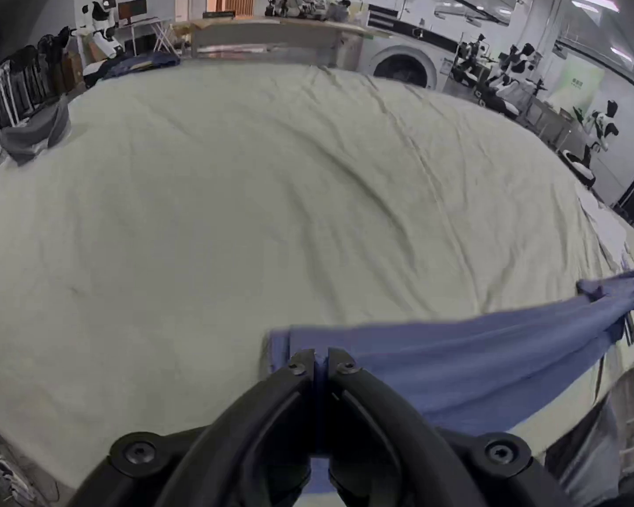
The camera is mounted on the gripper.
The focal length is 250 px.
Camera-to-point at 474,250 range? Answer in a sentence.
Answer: The distance from the camera to the point at 474,250 is 12 inches.
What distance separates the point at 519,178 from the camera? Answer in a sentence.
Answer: The distance from the camera to the point at 519,178 is 18 inches.
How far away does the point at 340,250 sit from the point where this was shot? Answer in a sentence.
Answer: Looking through the camera, the point at 340,250 is about 10 inches away.
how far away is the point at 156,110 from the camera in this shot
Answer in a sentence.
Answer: The camera sees the point at 156,110 at a depth of 15 inches.
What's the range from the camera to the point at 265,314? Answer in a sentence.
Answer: The photo places the point at 265,314 at a depth of 8 inches.
